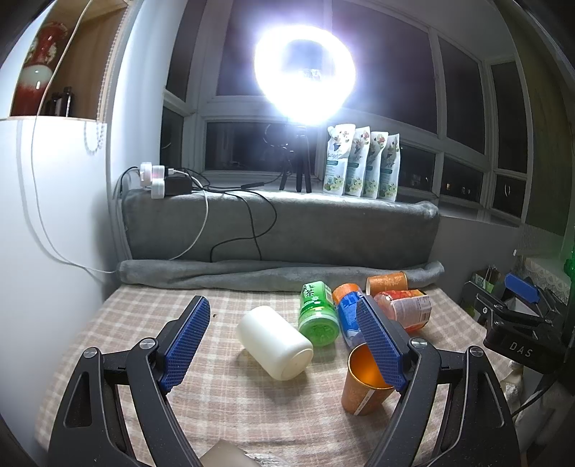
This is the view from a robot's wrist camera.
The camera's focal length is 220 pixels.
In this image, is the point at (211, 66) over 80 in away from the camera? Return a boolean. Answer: False
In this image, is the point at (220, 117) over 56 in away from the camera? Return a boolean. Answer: False
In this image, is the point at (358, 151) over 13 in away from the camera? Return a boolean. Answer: True
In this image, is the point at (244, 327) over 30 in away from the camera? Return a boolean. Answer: False
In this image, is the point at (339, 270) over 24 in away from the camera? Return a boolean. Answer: False
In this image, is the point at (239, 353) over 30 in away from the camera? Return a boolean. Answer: False
